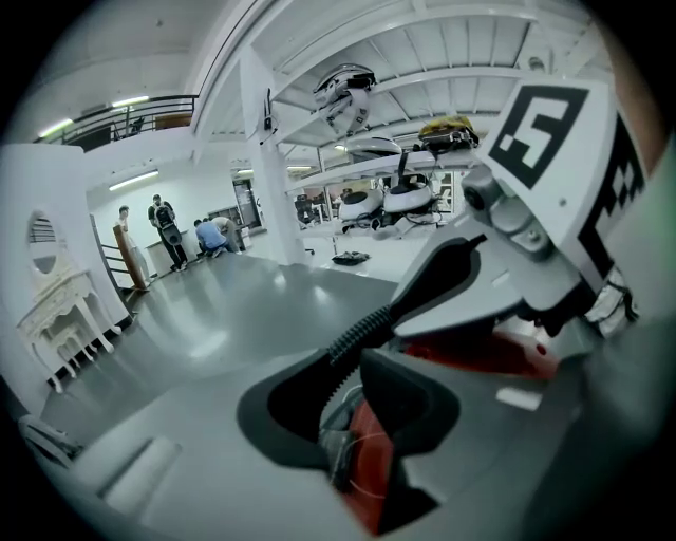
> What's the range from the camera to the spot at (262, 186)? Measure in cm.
Approximately 123.4 centimeters
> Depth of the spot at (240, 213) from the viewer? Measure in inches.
Approximately 166.0 inches
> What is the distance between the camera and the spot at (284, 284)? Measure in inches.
Approximately 47.4 inches
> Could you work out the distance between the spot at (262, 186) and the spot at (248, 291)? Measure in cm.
Approximately 92.0 centimeters
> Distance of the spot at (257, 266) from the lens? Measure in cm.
Approximately 172.2 centimeters
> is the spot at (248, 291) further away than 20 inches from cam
Yes
